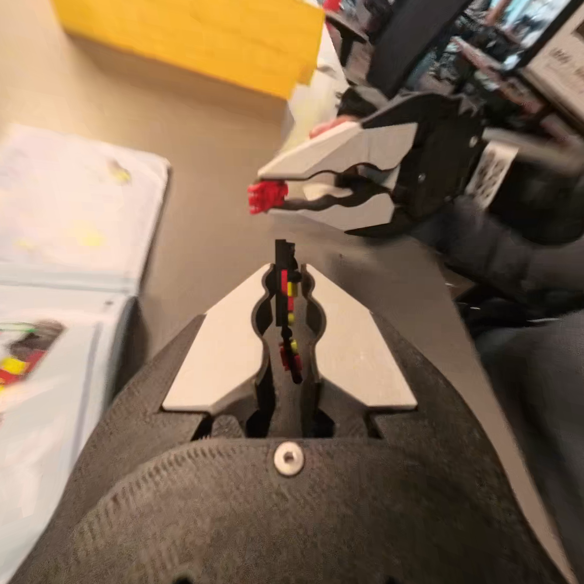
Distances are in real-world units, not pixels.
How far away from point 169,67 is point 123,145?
0.552 ft

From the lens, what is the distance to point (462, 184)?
0.628ft

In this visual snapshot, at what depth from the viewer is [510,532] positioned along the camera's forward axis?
44 millimetres

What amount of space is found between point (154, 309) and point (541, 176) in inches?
9.36

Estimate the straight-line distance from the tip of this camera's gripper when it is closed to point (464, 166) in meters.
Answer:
0.152

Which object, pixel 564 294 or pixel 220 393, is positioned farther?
pixel 564 294

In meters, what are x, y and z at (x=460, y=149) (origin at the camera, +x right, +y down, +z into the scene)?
(0.118, -0.099, 0.171)

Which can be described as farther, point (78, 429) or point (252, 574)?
point (78, 429)

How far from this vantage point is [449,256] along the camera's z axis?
337 millimetres

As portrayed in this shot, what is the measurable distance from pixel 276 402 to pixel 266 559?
4.71 inches

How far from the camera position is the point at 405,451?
0.181 ft

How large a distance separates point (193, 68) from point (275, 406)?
15.93 inches

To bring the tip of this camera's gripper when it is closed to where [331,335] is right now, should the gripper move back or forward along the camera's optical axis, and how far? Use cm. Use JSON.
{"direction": "back", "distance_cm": 6.6}

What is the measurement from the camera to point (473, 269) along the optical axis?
1.131 feet

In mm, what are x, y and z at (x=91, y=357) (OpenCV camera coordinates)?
(-90, 30, 111)

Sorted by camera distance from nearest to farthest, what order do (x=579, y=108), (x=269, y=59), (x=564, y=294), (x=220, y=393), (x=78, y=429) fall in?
1. (x=220, y=393)
2. (x=78, y=429)
3. (x=564, y=294)
4. (x=269, y=59)
5. (x=579, y=108)

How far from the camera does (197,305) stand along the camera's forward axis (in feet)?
0.546

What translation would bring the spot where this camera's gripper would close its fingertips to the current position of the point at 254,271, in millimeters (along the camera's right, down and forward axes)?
(-31, -2, 45)

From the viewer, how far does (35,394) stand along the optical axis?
0.329 ft

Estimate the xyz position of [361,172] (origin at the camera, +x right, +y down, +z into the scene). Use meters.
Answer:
(0.056, -0.096, 0.197)

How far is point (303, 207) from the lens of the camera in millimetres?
158

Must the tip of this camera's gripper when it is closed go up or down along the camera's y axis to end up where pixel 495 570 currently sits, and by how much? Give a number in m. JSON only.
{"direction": "down", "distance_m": 0.058}

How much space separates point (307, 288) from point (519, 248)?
32.0 cm

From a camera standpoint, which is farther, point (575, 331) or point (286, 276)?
point (575, 331)

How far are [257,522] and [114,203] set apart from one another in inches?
8.38

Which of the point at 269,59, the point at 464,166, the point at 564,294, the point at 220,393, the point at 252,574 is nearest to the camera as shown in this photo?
the point at 252,574

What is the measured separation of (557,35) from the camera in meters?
0.510
